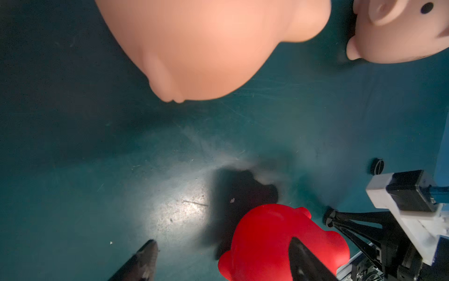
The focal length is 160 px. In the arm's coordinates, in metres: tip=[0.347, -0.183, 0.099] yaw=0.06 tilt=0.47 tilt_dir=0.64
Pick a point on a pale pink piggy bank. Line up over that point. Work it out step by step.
Pale pink piggy bank: pixel (401, 28)
Spot straight below the gripper: (191, 180)
Gap right in the image ≈ 0.202 m
Gap up in the image ≈ 0.144 m
Image right, in the arm's axes = (cos(yaw), sin(yaw)) = (cos(0.06), sin(0.06)) = (0.998, 0.060)
Image up, in the arm's axes = (-sin(yaw), cos(yaw)) = (-0.060, 0.998)
Move = gap right × image right + gap up × image up = 0.202 × (0.998, 0.060) + 0.144 × (-0.060, 0.998) = (0.193, 0.156) m
Goal = tip + move = (0.347, -0.183) + (0.193, 0.156) = (0.540, -0.027) m
Distance to move = √(0.193² + 0.156²) = 0.248 m
Lined up already (within 0.02 m)? 0.248 ≥ 0.02, so no
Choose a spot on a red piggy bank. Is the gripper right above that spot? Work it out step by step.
Red piggy bank: pixel (256, 260)
Spot straight below the gripper: (191, 180)
Gap right in the image ≈ 0.040 m
Gap up in the image ≈ -0.050 m
Image right, in the arm's axes = (cos(yaw), sin(yaw)) = (cos(0.06), sin(0.06)) = (0.998, 0.060)
Image up, in the arm's axes = (-sin(yaw), cos(yaw)) = (-0.060, 0.998)
Move = gap right × image right + gap up × image up = 0.040 × (0.998, 0.060) + (-0.050) × (-0.060, 0.998) = (0.043, -0.048) m
Goal = tip + move = (0.347, -0.183) + (0.043, -0.048) = (0.390, -0.231) m
Distance to move = √(0.043² + (-0.048)²) = 0.064 m
Lined up (within 0.02 m)? 0.064 ≥ 0.02, so no
